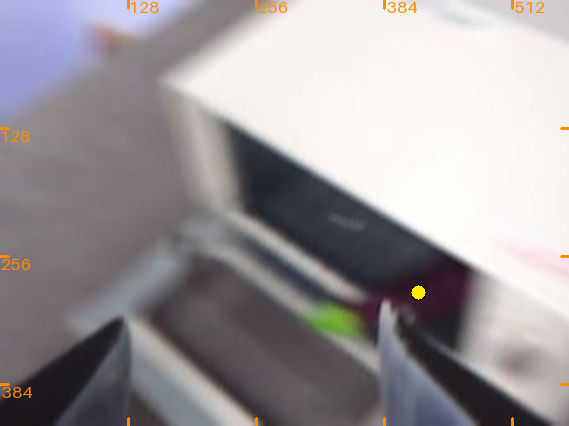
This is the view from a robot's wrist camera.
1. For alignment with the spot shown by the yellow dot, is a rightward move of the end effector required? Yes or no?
yes
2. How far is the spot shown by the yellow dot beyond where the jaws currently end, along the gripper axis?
35.4 cm more.
